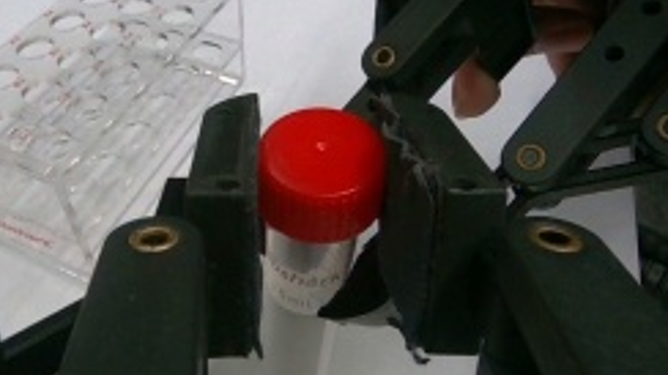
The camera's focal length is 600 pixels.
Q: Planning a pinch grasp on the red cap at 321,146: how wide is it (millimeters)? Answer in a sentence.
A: In reality, the red cap at 321,146 is 17 mm wide.
